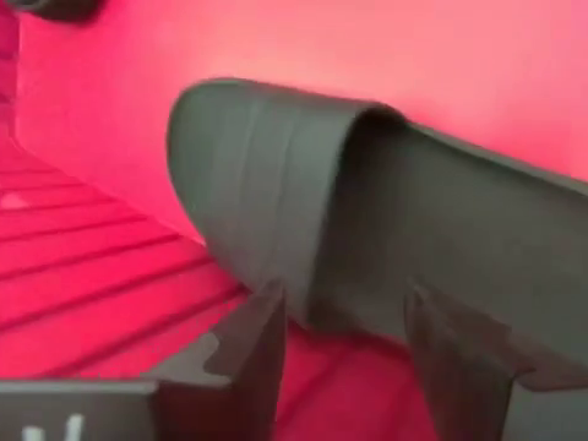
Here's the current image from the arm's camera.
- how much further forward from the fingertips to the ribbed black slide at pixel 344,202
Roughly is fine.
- 9 centimeters
